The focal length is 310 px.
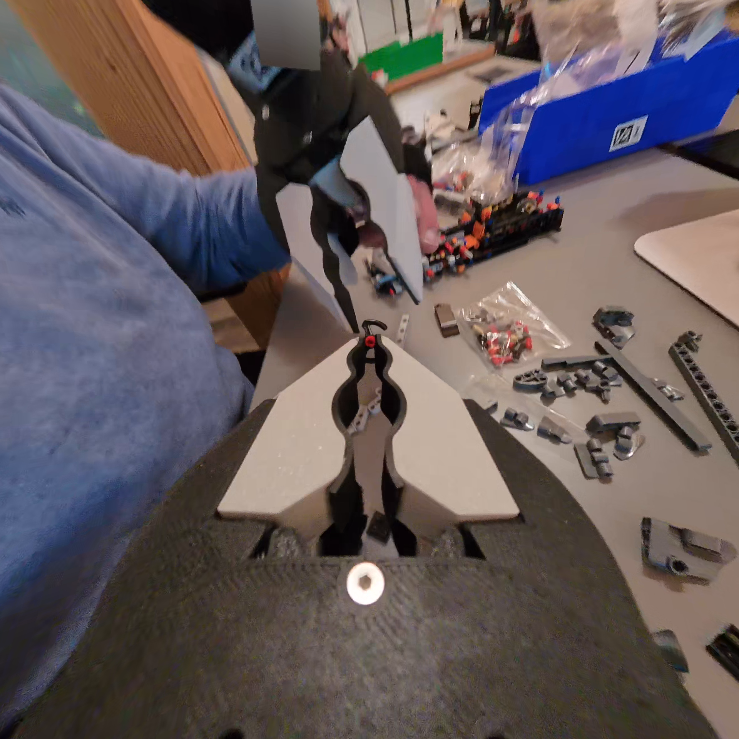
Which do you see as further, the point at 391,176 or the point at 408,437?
the point at 391,176

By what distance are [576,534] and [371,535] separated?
0.18 m

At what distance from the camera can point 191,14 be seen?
0.444 ft

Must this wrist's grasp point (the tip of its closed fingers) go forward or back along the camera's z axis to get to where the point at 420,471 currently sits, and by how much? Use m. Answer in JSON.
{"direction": "back", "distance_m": 0.080}

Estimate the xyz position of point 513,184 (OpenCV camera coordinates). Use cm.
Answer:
(22.3, -28.7, 48.1)

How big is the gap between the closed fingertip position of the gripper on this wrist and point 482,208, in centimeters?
31.7

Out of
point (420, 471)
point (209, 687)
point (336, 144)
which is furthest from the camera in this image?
point (336, 144)

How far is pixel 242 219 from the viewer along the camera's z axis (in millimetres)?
377

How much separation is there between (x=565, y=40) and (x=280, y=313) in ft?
1.66

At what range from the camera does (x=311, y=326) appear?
40.0 cm

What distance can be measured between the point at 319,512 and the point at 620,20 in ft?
2.10

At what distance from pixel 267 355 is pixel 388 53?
6.099ft

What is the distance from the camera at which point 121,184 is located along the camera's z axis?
33.8cm

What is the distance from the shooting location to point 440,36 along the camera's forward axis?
1424 mm

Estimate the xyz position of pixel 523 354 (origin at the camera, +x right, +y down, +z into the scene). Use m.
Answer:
(0.139, -0.014, 0.280)

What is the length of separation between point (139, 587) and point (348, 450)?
4.5cm

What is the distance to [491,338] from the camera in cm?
29.3

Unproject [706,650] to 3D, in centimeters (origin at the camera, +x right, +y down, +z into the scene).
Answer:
(15.6, 13.0, 14.4)

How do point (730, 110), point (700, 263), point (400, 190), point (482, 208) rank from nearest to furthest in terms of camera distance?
1. point (400, 190)
2. point (700, 263)
3. point (482, 208)
4. point (730, 110)

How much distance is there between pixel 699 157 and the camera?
0.42m

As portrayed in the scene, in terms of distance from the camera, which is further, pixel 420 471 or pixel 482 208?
pixel 482 208

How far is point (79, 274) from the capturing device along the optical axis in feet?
0.84

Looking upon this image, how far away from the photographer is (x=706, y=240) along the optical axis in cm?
30.6

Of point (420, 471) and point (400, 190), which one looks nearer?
point (420, 471)

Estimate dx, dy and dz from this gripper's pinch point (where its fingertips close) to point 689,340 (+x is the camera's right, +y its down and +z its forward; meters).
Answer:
(0.247, -0.008, 0.087)

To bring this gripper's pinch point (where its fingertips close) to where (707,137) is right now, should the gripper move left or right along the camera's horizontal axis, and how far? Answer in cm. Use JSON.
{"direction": "right", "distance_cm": 47.6}

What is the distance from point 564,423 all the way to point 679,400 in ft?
0.26
